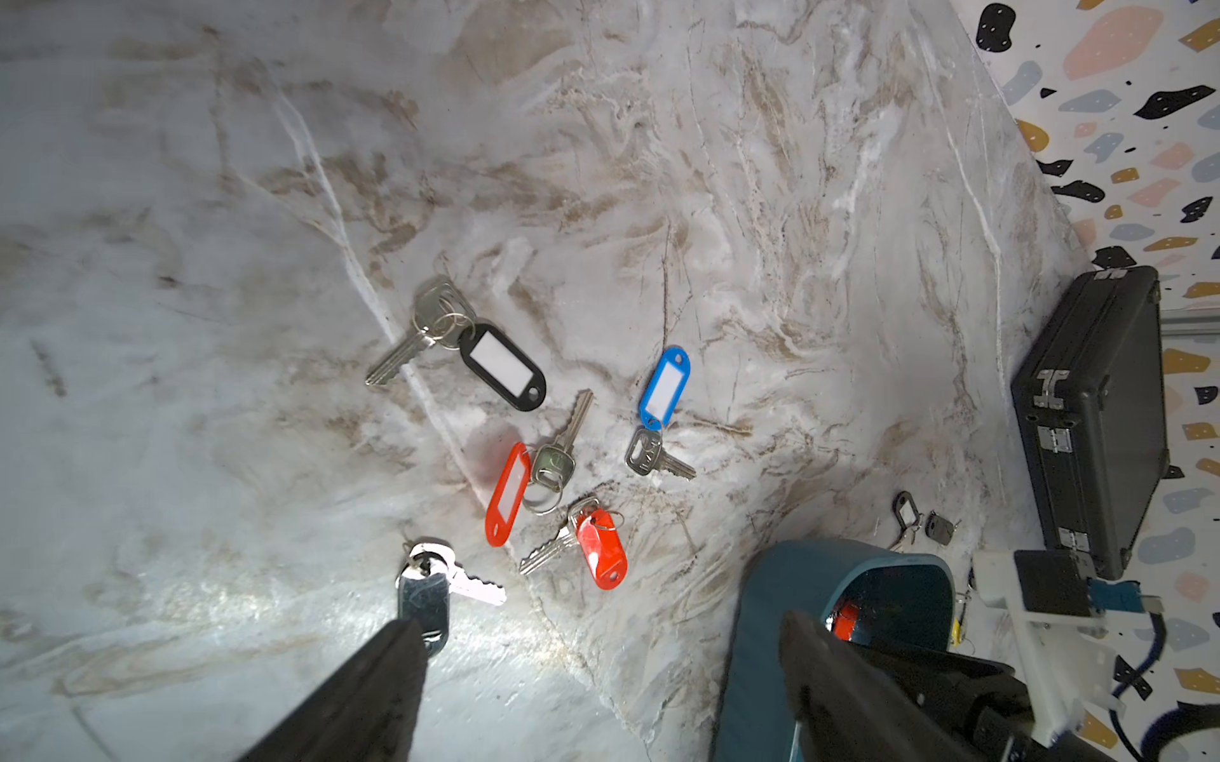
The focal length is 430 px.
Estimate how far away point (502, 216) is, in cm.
20.0
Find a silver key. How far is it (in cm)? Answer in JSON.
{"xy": [645, 453], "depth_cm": 24.9}
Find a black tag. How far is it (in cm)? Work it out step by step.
Pixel: (493, 355)
Opposite edges: (465, 330), (541, 403)
Apparent size = √((541 − 465)² + (403 − 330)²) = 105 px
Actual size ≈ 4.8 cm
Depth = focal length × actual size / apparent size = 430 × 4.8 / 105 = 19.7 cm
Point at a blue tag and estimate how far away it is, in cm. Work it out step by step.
Pixel: (671, 374)
Opposite edges: (647, 428), (683, 349)
Apparent size = √((683 − 647)² + (428 − 349)²) = 87 px
Actual size ≈ 4.9 cm
Depth = focal length × actual size / apparent size = 430 × 4.9 / 87 = 24.2 cm
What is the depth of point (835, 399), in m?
0.328
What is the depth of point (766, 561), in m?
0.295
